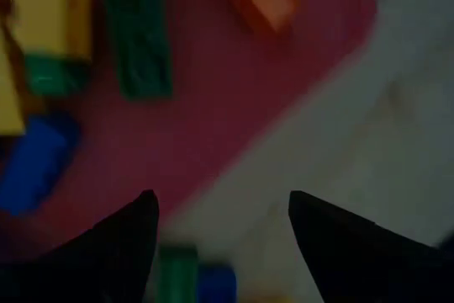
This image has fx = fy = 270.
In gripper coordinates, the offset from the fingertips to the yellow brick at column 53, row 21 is 0.083 m to the left, 0.071 m up and 0.050 m forward.
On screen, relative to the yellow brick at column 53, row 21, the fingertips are lower.
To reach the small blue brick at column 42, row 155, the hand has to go left.
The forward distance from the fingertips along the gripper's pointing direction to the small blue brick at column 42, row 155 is 0.057 m.
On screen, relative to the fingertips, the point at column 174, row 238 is lower.
